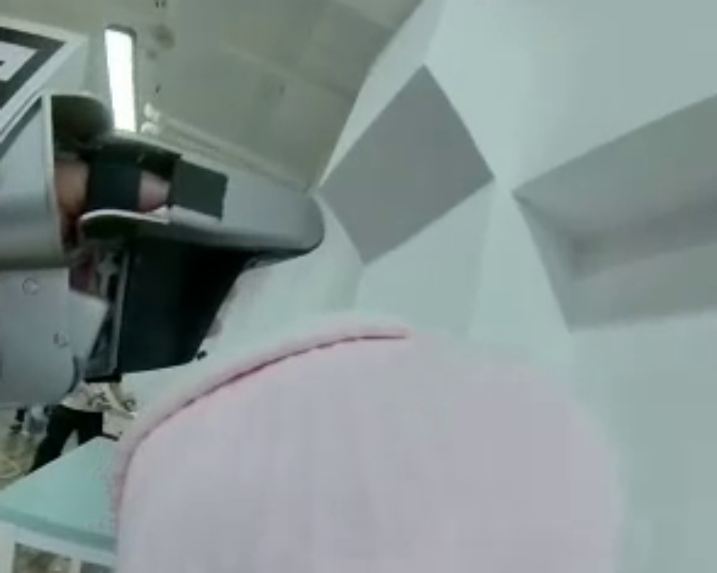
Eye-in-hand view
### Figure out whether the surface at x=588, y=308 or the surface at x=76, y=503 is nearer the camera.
The surface at x=588, y=308.

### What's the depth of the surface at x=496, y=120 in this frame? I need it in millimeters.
572 mm.

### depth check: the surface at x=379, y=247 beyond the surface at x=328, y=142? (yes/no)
No.

